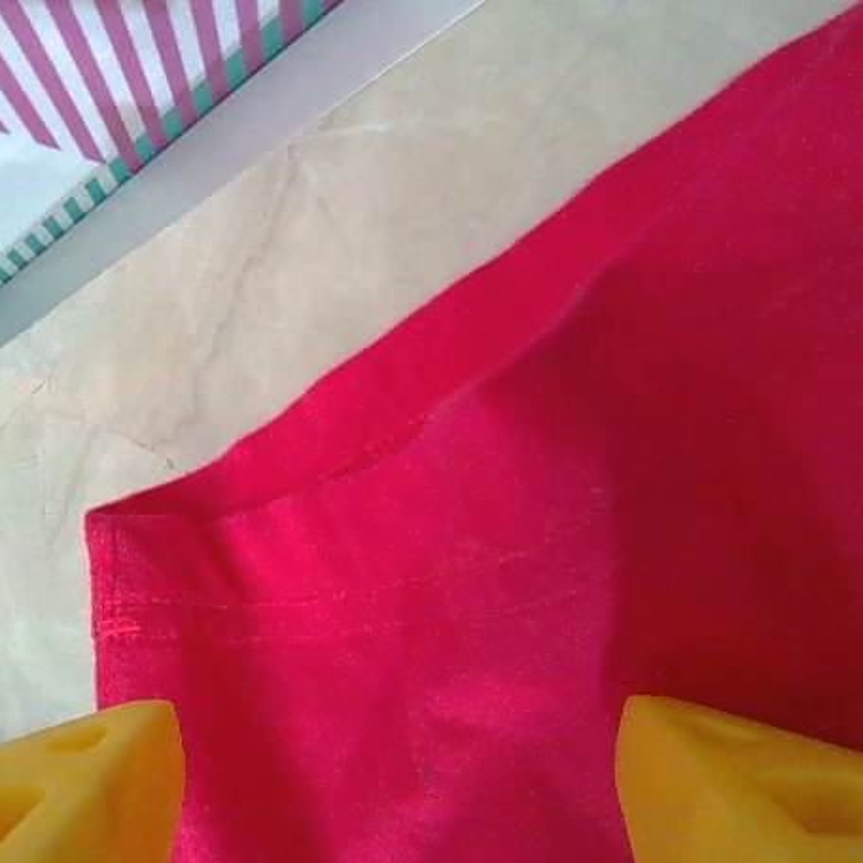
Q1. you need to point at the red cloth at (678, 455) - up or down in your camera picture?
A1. up

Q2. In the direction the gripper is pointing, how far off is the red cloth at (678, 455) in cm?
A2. 1.7

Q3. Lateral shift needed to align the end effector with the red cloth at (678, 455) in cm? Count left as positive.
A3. -3.6

